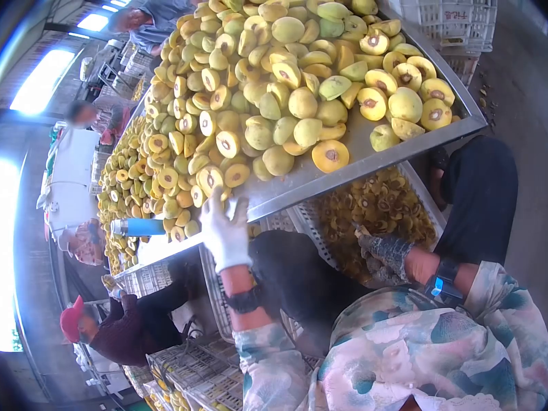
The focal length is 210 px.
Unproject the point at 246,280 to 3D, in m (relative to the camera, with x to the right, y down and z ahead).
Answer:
(-0.046, 0.123, 0.331)

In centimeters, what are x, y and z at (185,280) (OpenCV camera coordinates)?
(-55.5, 45.6, 115.5)

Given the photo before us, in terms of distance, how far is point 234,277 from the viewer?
0.326 m

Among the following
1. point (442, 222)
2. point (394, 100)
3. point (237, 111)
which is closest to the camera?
point (394, 100)

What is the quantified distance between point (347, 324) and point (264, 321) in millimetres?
155

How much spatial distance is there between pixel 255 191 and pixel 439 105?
444 mm

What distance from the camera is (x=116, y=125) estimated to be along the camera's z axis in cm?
124.6

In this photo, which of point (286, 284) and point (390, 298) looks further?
point (286, 284)

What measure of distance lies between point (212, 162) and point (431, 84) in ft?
1.758

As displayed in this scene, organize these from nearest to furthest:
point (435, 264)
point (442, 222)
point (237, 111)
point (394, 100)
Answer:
point (435, 264) → point (394, 100) → point (442, 222) → point (237, 111)

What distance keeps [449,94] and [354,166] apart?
23.6cm

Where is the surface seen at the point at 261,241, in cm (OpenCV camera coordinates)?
(-2.6, 7.6, 44.7)

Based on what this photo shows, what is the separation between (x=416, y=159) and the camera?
0.577 metres

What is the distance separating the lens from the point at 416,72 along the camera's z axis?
25.7 cm

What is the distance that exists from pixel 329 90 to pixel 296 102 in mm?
65

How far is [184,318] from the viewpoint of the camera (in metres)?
1.289

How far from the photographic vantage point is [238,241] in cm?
33.1

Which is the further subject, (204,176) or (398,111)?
(204,176)

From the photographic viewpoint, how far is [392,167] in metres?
0.532

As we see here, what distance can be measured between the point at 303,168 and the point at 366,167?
15.3 cm

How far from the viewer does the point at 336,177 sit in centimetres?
34.6

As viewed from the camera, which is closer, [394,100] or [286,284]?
[394,100]

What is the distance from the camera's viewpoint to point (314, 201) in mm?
702
